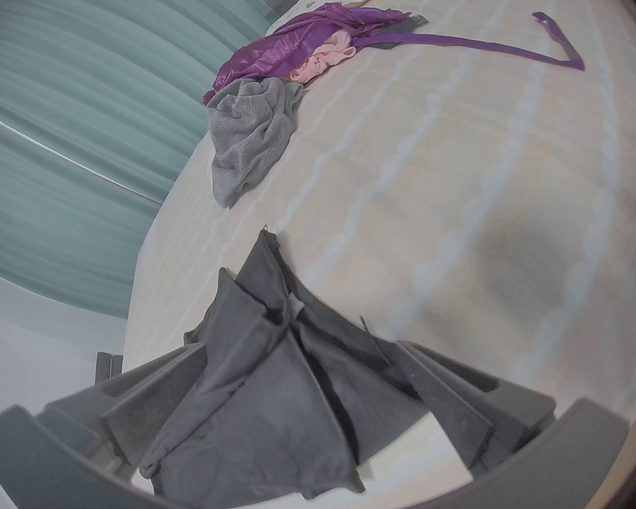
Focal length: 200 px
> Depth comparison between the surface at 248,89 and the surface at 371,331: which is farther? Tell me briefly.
It would be the surface at 248,89.
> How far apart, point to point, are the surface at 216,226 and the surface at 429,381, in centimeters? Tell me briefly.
They're about 36.3 centimeters apart.
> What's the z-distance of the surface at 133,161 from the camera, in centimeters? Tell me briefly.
That's 97.9 centimeters.
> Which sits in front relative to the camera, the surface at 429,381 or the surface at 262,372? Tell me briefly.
The surface at 429,381 is nearer.
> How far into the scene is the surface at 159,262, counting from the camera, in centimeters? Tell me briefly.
55.4 centimeters.
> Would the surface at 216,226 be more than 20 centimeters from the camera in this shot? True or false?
True.
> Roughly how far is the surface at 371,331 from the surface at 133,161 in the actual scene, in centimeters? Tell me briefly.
Looks like 168.2 centimeters.
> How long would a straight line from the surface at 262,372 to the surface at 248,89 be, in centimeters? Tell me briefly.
They're about 36.1 centimeters apart.
